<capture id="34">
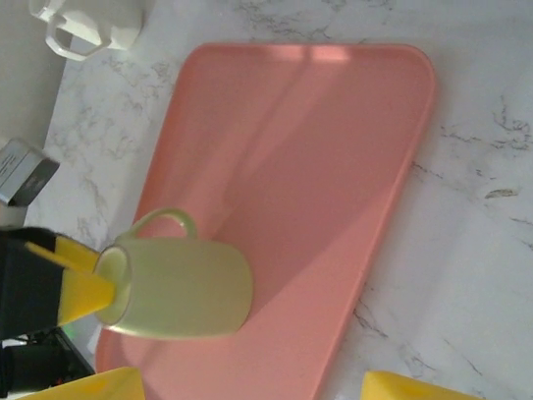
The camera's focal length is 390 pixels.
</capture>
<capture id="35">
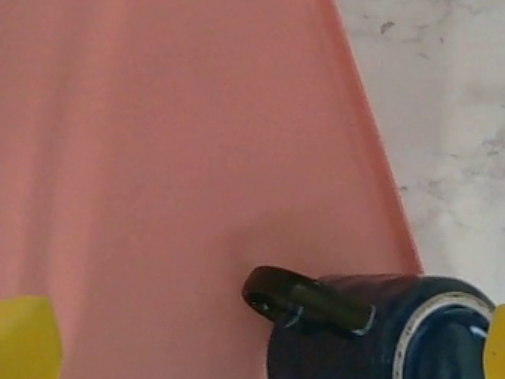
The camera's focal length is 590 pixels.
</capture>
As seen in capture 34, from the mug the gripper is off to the right.
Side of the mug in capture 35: right.
